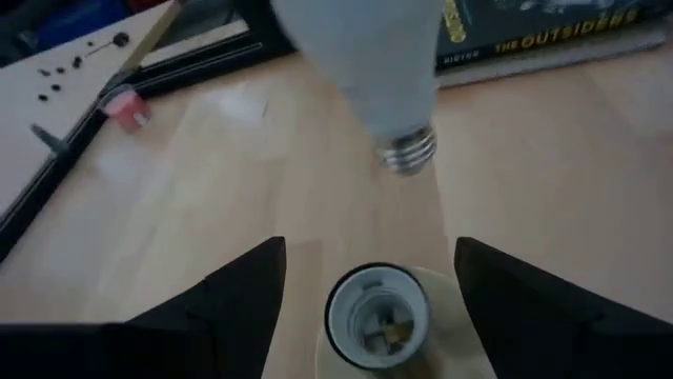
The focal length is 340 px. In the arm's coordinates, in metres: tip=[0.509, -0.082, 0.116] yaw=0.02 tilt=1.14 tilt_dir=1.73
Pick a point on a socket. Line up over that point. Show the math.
Socket: at (375, 316)
Spot straight below the gripper: (390, 297)
Error right in the image ≈ -0.008 m
Error up in the image ≈ -0.003 m
Image right, in the arm's axes = (cos(yaw), sin(yaw)) = (cos(0.02), sin(0.02)) = (1.000, 0.020)
Image up, in the arm's axes = (-sin(yaw), cos(yaw)) = (-0.020, 1.000)
Move = error right × image right + error up × image up = -0.008 × (1.000, 0.020) + (-0.003) × (-0.020, 1.000) = (-0.008, -0.003) m
Goal = tip + move = (0.509, -0.082) + (-0.008, -0.003) = (0.501, -0.085) m
Length of the move = √((-0.008)² + (-0.003)²) = 0.009 m
Lined up before moving (within 0.02 m)? 0.009 < 0.02, so yes
